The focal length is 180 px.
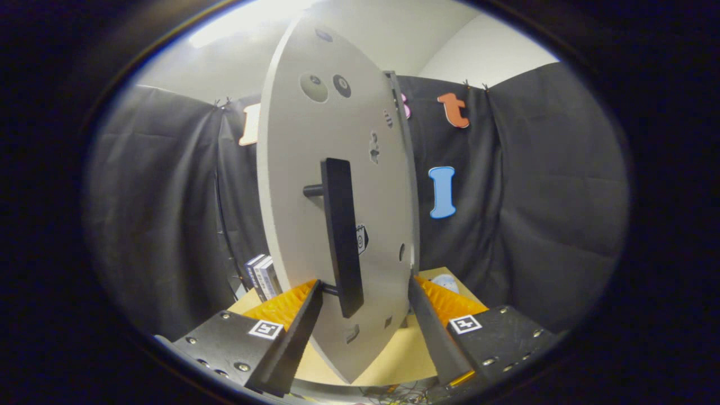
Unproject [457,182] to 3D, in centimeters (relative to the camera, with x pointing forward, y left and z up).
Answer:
(92.0, -51.6, 17.4)

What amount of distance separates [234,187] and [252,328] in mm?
1094

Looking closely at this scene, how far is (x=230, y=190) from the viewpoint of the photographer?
0.87 m

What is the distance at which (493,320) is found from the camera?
0.207ft

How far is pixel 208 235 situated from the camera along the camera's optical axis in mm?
790

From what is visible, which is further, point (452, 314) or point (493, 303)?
point (493, 303)

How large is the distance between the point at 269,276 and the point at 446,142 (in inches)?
45.48

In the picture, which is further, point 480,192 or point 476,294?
point 476,294

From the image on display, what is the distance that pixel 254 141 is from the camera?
852 mm

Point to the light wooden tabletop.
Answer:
[387,360]

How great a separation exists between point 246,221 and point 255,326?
1.04 metres

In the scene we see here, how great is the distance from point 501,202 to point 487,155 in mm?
351

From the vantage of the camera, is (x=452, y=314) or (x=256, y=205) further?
(x=256, y=205)

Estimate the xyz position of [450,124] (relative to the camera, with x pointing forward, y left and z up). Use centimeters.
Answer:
(85.3, -48.4, 55.5)

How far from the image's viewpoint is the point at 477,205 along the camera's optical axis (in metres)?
0.93

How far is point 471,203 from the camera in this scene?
935 mm

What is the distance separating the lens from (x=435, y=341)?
7.2cm

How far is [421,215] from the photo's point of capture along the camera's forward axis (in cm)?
94.2

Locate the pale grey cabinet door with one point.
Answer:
(301, 181)
